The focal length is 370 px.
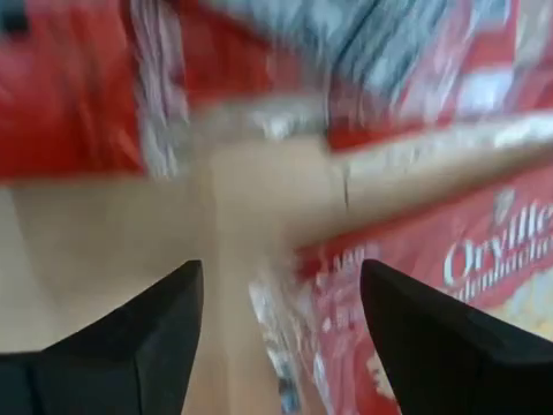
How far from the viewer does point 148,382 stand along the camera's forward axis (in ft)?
0.200

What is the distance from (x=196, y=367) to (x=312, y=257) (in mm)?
53

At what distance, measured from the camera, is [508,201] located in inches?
5.51

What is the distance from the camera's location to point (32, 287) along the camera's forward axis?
0.096 metres

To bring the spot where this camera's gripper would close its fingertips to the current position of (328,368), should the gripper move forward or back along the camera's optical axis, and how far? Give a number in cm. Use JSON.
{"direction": "forward", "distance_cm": 2.4}

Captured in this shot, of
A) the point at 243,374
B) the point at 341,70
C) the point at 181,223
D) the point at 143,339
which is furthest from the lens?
the point at 243,374

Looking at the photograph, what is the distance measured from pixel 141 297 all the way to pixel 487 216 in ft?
0.400

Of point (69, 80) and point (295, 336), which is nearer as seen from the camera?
point (69, 80)

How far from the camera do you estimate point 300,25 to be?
0.250 feet

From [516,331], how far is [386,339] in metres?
0.030

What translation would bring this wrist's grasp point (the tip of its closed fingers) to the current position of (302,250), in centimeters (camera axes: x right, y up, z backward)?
(0.6, 0.5, -1.8)

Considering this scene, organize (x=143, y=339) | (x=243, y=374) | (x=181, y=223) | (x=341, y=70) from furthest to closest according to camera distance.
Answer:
(x=243, y=374) → (x=181, y=223) → (x=341, y=70) → (x=143, y=339)

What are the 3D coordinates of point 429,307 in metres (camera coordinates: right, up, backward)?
(0.030, -0.020, -0.076)

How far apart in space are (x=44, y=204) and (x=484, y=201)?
0.141 m

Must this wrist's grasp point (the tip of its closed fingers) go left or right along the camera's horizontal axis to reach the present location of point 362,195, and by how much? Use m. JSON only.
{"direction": "right", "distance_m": 0.027}

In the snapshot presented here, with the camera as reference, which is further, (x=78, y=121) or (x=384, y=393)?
(x=384, y=393)

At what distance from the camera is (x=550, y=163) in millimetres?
147

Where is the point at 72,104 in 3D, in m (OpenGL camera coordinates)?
(-0.041, 0.021, -0.072)

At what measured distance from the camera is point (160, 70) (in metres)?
0.079

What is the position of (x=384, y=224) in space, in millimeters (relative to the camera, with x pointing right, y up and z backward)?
(38, -6, -135)

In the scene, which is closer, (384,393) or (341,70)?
(341,70)

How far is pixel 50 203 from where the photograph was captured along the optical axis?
93 mm

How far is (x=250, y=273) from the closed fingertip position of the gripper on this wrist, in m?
0.017

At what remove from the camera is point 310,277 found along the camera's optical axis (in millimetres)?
125

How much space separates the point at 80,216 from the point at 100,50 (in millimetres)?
46

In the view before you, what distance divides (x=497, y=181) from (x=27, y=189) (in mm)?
167

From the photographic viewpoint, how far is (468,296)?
14.3 cm
